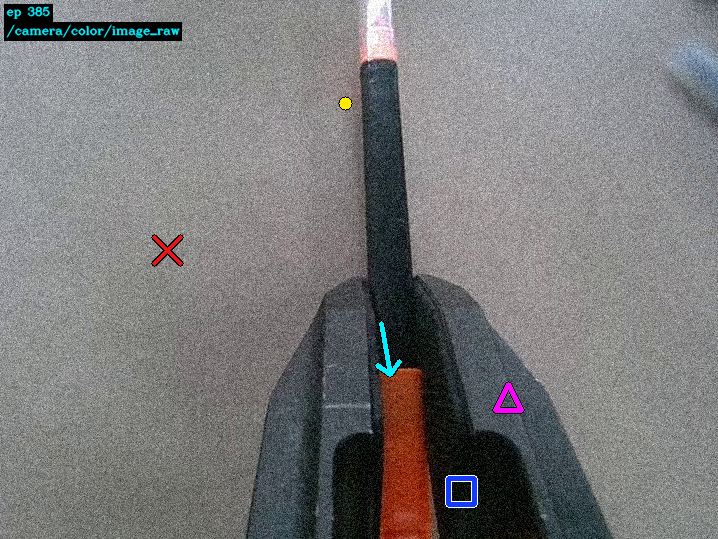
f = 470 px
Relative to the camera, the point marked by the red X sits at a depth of 99 mm.
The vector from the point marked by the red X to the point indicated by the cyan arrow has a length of 53 mm.
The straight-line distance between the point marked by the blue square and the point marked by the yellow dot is 94 mm.
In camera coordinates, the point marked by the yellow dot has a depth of 121 mm.
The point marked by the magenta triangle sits 63 mm from the camera.
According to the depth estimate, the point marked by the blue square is 65 mm from the camera.
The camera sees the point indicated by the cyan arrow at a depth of 83 mm.
